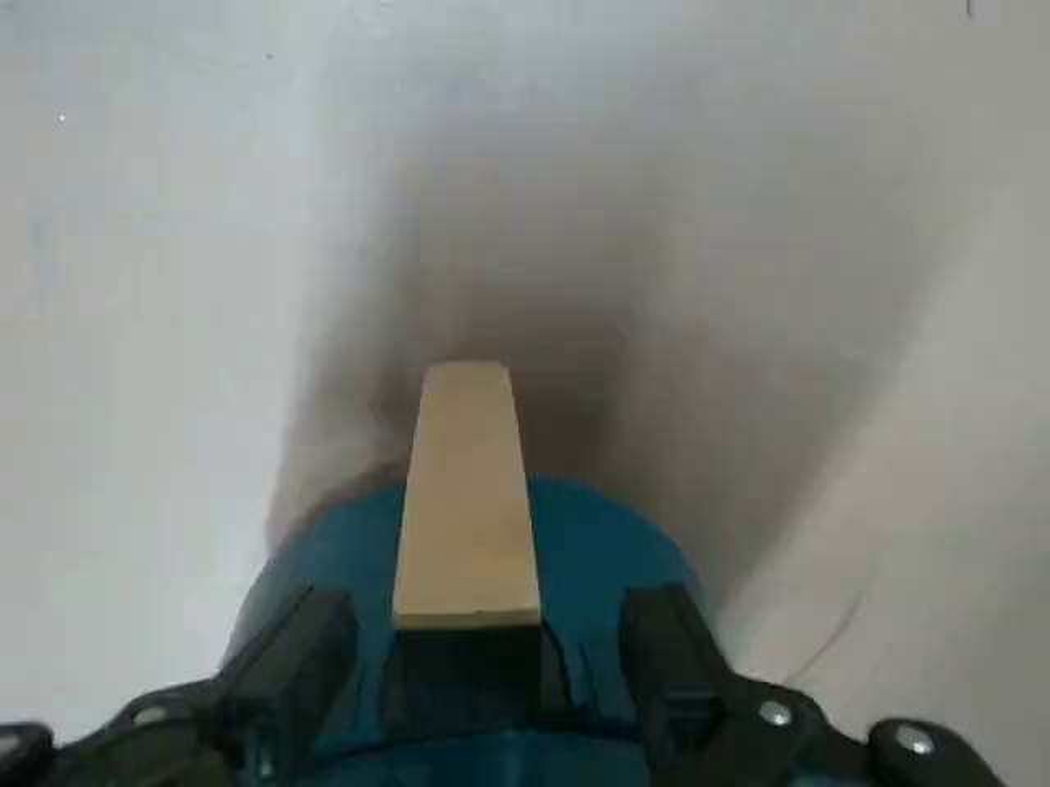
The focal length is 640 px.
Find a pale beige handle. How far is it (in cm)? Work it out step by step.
Position in the image: (465, 553)
Opposite edges: (405, 496), (525, 493)
Size in pixels = sqrt((525 - 405)**2 + (496 - 493)**2) = 120 px
Real size ~ 3.3 cm
Distance = focal length * real size / size in pixels = 640 * 3.3 / 120 = 17.6 cm
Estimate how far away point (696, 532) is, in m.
0.316
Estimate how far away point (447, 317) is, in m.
0.254
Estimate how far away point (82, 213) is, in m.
0.224
